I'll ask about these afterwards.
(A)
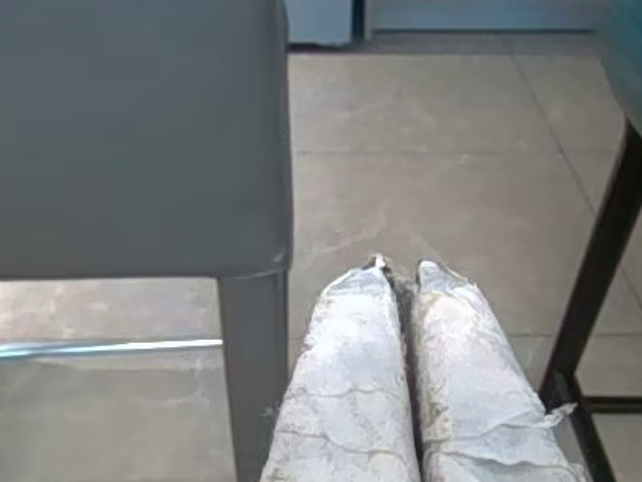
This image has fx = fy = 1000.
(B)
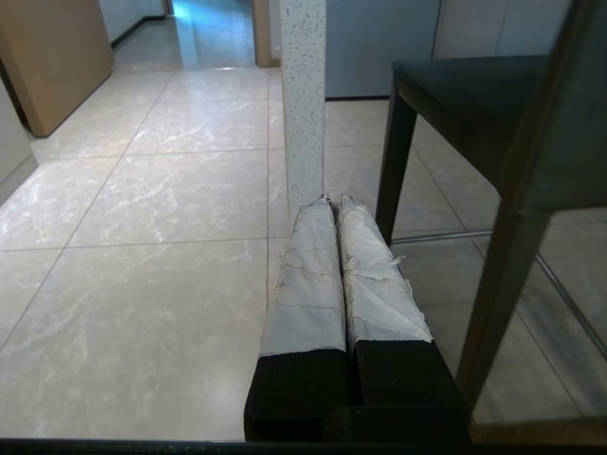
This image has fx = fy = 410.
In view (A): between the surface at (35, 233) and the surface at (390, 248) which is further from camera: surface at (390, 248)
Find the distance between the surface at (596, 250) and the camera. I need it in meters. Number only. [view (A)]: 1.00
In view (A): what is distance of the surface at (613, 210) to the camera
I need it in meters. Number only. 0.98
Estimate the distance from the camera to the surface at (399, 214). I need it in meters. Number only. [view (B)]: 1.32
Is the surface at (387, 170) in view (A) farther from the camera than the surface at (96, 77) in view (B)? no
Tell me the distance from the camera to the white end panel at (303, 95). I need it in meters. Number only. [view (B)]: 0.39
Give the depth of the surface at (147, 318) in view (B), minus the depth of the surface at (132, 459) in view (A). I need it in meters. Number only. -0.23
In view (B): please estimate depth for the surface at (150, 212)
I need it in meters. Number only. 1.33
